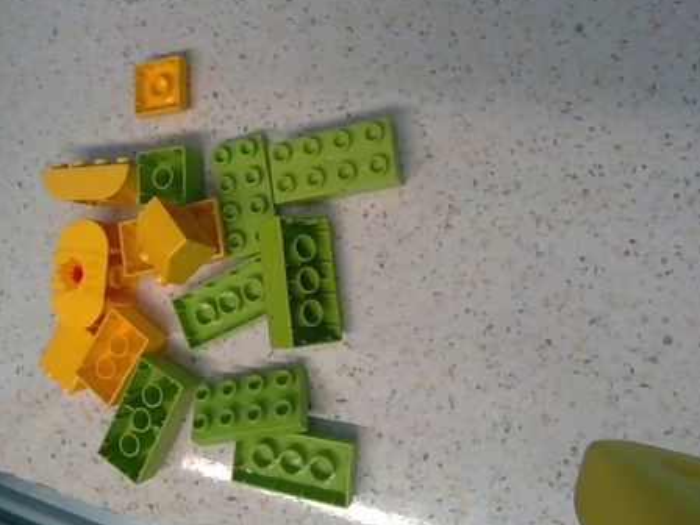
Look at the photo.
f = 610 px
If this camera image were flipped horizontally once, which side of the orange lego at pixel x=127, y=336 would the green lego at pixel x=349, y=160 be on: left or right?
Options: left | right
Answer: left
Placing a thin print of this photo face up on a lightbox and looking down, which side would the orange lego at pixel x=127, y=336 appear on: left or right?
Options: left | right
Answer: left
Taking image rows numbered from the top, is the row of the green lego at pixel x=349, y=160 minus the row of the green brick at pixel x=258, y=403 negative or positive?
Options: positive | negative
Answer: negative
